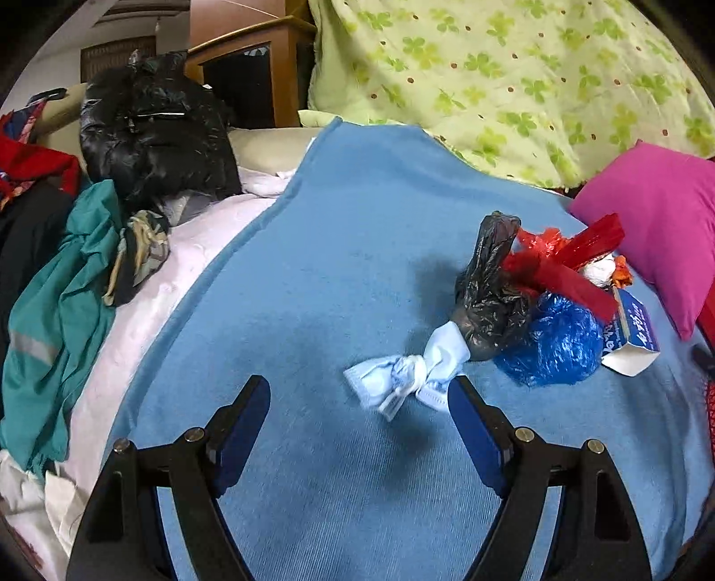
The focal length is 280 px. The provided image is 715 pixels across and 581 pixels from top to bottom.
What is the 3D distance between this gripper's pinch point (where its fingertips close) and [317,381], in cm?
6.6

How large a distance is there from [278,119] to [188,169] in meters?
0.474

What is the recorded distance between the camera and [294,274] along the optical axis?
0.272m

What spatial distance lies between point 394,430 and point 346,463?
0.123ft

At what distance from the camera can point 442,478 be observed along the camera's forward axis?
0.448 ft

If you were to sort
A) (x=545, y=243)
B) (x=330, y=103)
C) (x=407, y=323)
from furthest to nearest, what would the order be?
(x=330, y=103) → (x=545, y=243) → (x=407, y=323)

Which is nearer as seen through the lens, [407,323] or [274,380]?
[274,380]

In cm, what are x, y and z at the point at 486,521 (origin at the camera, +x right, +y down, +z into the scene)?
(7.8, 12.8, 11.2)

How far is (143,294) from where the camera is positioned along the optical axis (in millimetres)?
268

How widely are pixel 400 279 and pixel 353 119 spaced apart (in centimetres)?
75.7

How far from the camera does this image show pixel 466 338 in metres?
0.176

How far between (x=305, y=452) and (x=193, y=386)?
105 mm

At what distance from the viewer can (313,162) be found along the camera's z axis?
18.04 inches

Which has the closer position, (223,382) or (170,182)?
(223,382)

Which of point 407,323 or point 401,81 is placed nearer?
point 407,323

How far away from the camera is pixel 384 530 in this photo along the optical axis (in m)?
0.116

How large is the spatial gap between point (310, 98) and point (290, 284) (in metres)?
0.843

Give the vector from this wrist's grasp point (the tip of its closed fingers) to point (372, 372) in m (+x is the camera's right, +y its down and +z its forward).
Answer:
(0.010, 0.006, 0.036)

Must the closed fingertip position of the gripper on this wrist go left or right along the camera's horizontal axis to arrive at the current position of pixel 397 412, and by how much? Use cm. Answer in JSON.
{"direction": "right", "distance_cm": 2.7}

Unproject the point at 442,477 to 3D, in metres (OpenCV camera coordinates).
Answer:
(0.052, 0.103, 0.137)

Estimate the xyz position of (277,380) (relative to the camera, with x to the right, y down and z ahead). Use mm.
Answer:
(-57, 53, 189)

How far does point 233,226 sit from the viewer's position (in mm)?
361

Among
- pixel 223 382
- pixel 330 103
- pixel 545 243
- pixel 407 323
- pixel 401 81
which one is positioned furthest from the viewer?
pixel 330 103

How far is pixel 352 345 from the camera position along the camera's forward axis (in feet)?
0.689

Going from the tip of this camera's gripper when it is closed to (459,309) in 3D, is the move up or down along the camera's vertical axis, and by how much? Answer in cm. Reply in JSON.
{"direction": "up", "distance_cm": 3.3}

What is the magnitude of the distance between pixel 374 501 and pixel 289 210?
1.235 feet

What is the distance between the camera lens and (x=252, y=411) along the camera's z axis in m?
0.088
